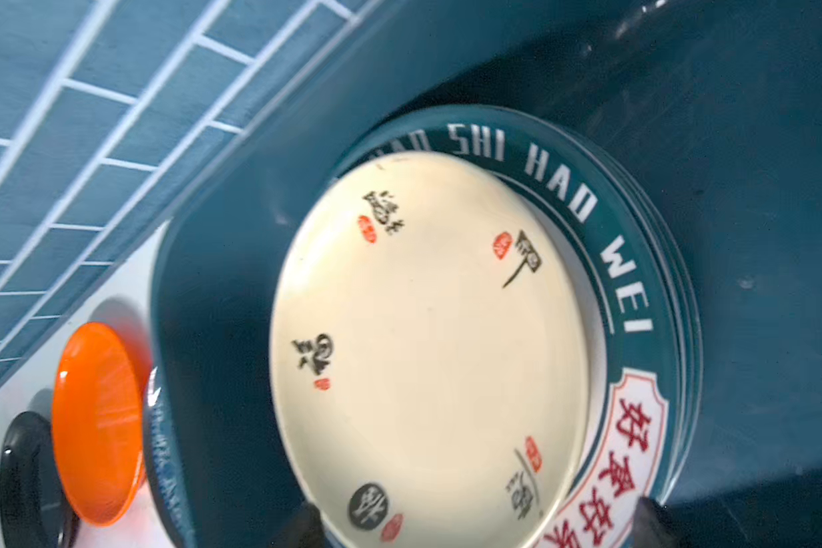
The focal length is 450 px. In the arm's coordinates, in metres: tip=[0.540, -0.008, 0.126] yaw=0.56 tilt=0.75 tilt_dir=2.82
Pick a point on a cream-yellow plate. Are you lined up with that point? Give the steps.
Cream-yellow plate: pixel (426, 376)
Where the gripper would land if lowered vertically: (556, 449)
Gap right in the picture: about -0.058 m
Gap up in the picture: about 0.016 m
Picture right, in the arm's axes = (cos(yaw), sin(yaw)) = (cos(0.56), sin(0.56)) = (0.847, 0.531)
Picture up, in the arm's axes = (-sin(yaw), cos(yaw)) = (-0.531, 0.847)
Move = gap right * picture right + gap up * picture up = -0.058 * (0.847, 0.531) + 0.016 * (-0.531, 0.847) = (-0.058, -0.017) m
Target = tip + move = (0.540, -0.008) + (-0.058, -0.017) = (0.482, -0.025) m
Length of the move = sqrt((-0.058)^2 + (-0.017)^2) = 0.060 m
Lined up (within 0.02 m)? 0.060 >= 0.02, so no
